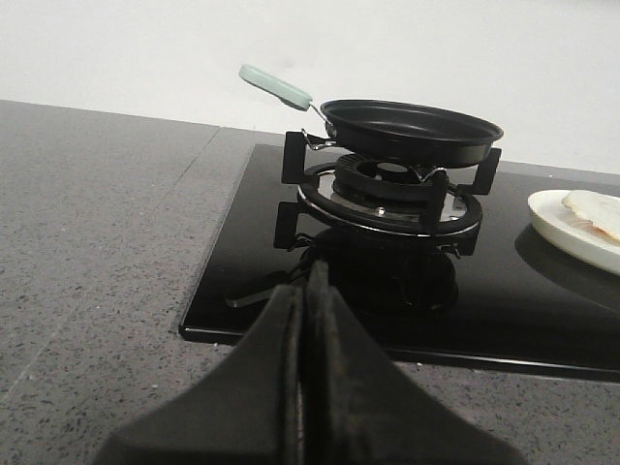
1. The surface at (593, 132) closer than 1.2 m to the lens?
yes
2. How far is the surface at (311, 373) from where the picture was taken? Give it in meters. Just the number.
0.097
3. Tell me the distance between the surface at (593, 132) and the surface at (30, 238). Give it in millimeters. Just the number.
757
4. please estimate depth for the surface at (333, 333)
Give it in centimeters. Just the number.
9.0
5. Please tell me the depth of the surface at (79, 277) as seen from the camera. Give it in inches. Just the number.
11.5
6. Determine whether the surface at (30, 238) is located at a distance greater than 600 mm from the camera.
no
